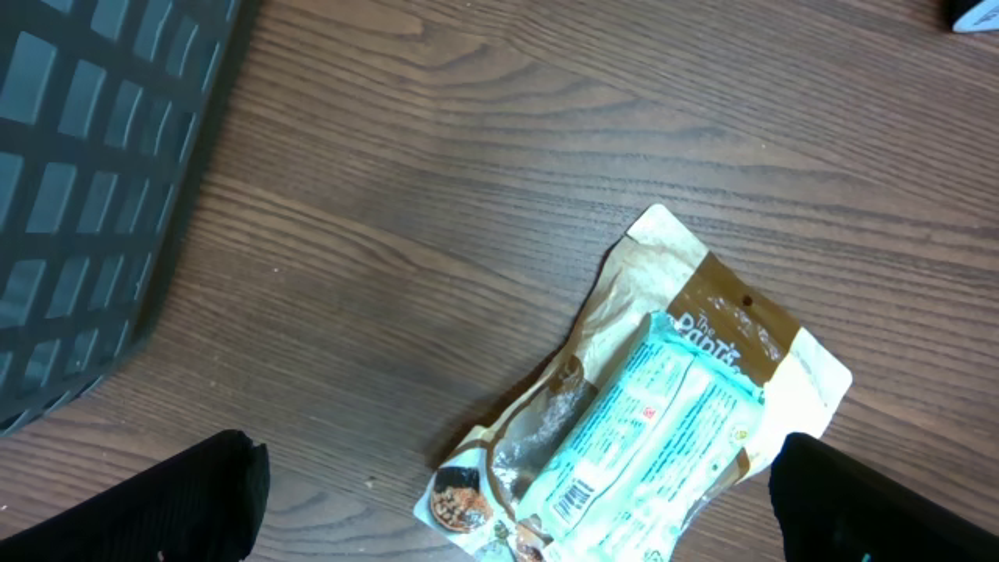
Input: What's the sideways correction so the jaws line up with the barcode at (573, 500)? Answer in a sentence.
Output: Measured sideways from the fingers, the position of the barcode at (573, 500) is 1.5 inches to the right.
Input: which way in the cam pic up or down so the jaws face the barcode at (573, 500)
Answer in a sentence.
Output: The gripper, to aim squarely at the barcode at (573, 500), must move in the image down.
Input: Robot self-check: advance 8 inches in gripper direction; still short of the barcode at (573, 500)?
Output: No
